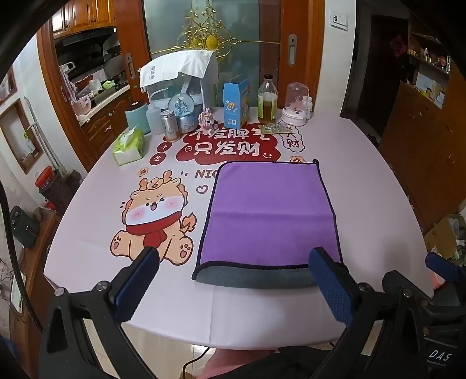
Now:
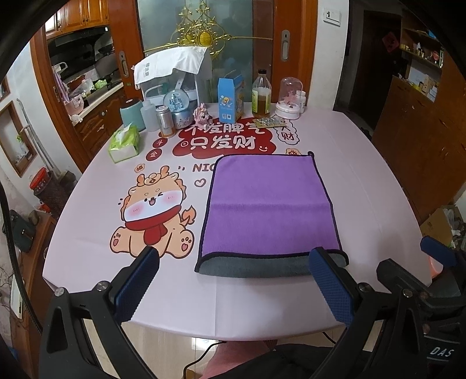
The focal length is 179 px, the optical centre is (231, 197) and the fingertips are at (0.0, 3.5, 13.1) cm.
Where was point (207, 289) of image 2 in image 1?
[204, 297]
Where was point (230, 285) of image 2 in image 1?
[227, 294]
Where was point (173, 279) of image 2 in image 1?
[170, 285]
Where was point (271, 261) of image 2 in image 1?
[270, 272]
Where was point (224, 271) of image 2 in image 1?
[221, 281]
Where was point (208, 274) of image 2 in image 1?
[205, 282]
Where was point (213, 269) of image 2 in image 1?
[210, 278]
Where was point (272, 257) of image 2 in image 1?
[271, 269]
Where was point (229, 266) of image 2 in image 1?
[227, 276]
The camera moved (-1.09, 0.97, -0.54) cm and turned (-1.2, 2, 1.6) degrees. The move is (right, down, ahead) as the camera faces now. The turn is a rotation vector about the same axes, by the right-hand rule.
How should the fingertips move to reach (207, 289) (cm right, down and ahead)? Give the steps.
In image 1: (204, 297)
Lens distortion: too large to triangulate
Estimated depth ≈ 29.2 cm
Right of the camera ≈ -4.3 cm
Down from the camera ≈ 16.6 cm
From the fingertips = (right, down, depth) - fingertips = (-4.3, 16.6, 29.2) - (0.0, 3.5, 13.1) = (-4.3, 13.1, 16.1) cm
Between the fingers? no
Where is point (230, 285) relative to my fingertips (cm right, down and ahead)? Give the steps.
In image 1: (227, 294)
Lens distortion: too large to triangulate
Estimated depth ≈ 29.6 cm
Right of the camera ≈ -0.2 cm
Down from the camera ≈ 15.9 cm
From the fingertips = (right, down, depth) - fingertips = (-0.2, 15.9, 29.6) - (0.0, 3.5, 13.1) = (-0.2, 12.4, 16.5) cm
Between the fingers? no
